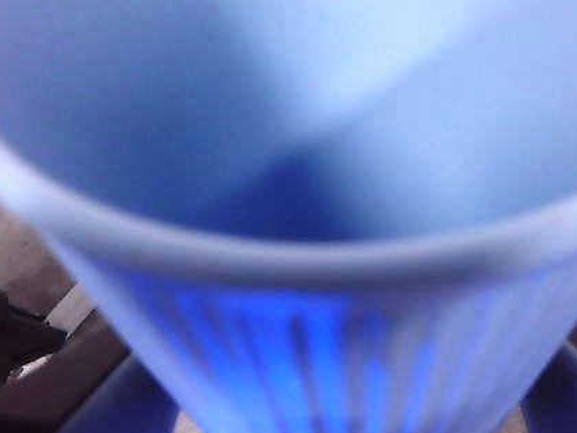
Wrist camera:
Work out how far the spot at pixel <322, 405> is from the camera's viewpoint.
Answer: 3 inches
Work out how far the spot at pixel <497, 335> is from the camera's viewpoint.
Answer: 2 inches
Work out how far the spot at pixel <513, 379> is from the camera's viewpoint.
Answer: 3 inches
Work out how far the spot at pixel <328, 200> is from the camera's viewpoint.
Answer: 5 inches
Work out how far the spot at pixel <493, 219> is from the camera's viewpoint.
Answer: 4 inches
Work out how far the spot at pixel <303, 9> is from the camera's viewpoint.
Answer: 4 inches
